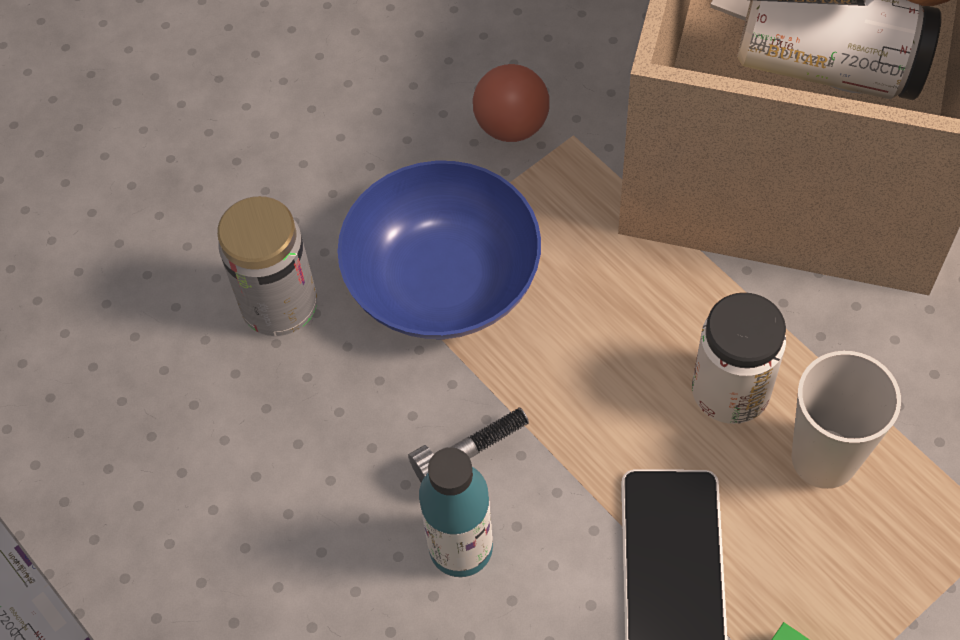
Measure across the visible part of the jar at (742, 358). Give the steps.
Real span ≈ 6.0 cm
Endpoints: (698, 348), (778, 367)
Apparent span = sqrt((778 - 698)^2 + (367 - 348)^2) = 82 px
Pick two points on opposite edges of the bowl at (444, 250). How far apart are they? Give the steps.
Real span ≈ 16.5 cm
Endpoints: (338, 250), (540, 250)
Apparent span = 540 - 338 = 202 px
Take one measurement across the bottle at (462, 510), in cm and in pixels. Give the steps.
Real span ≈ 4.7 cm
Endpoints: (422, 515), (489, 508)
Apparent span = sqrt((489 - 422)^2 + (515 - 508)^2) = 67 px
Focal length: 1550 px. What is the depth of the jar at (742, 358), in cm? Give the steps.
Distance from the camera = focal length * real span / apparent span = 1550 * 6.0 / 82 = 113.4 cm
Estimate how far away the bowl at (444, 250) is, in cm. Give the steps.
Distance from the camera = focal length * real span / apparent span = 1550 * 16.5 / 202 = 126.6 cm
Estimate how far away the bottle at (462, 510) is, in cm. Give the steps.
Distance from the camera = focal length * real span / apparent span = 1550 * 4.7 / 67 = 108.7 cm
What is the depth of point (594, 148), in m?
1.351
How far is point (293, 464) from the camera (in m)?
1.219
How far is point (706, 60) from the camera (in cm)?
138.8
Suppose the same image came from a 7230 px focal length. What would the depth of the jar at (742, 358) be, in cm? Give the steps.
Distance from the camera = focal length * real span / apparent span = 7230 * 6.0 / 82 = 529.0 cm
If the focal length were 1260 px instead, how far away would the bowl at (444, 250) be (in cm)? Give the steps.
Distance from the camera = focal length * real span / apparent span = 1260 * 16.5 / 202 = 102.9 cm
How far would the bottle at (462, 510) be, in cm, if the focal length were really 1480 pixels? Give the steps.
Distance from the camera = focal length * real span / apparent span = 1480 * 4.7 / 67 = 103.8 cm
